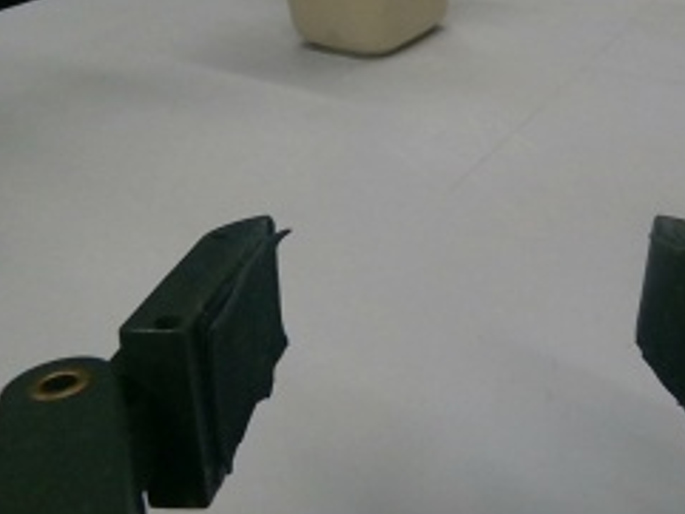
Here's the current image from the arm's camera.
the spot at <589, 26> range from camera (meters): 0.36
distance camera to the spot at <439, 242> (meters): 0.22
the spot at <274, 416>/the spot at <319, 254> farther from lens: spot at <319, 254>
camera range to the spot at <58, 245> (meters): 0.25
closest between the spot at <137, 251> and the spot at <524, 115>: spot at <137, 251>
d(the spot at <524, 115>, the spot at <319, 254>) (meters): 0.13
